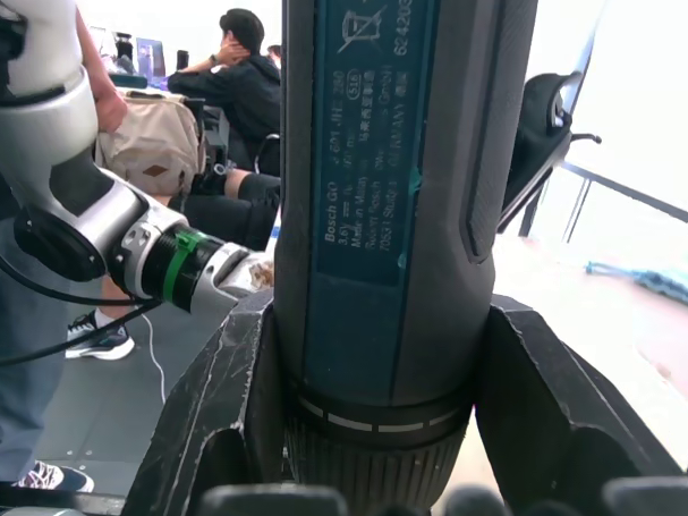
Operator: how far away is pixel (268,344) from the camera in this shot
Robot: 0.074 m.
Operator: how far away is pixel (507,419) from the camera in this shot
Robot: 0.072 m.
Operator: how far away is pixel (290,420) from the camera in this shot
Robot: 0.085 m.
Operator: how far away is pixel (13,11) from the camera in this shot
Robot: 0.207 m.
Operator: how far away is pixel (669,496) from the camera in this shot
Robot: 0.049 m.
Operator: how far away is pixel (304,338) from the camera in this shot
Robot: 0.074 m.
